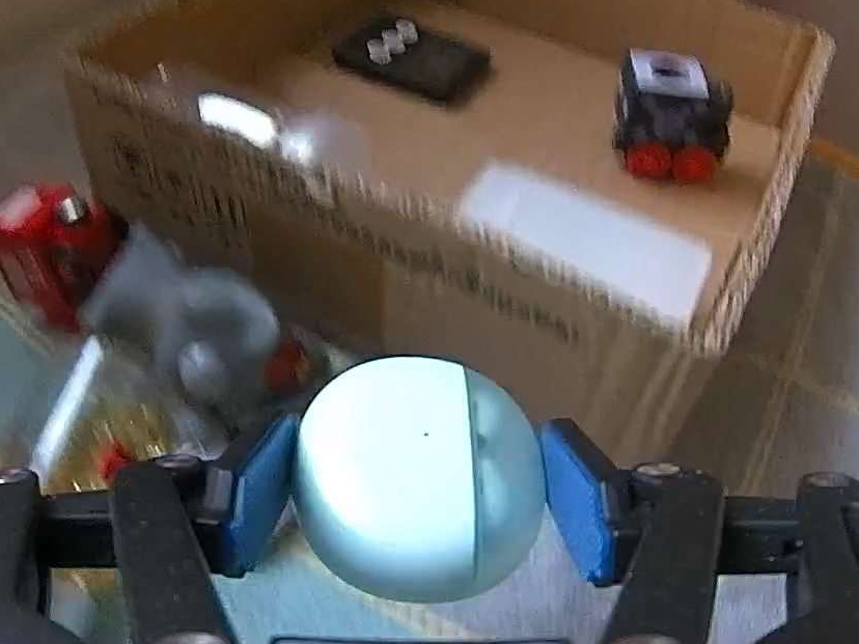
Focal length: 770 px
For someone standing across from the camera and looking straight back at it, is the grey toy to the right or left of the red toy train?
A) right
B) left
B
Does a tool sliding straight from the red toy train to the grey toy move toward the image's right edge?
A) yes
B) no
A
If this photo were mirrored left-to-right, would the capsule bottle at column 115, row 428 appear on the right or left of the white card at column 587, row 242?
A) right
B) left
A
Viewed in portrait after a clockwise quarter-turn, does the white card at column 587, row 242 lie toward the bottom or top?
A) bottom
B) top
A
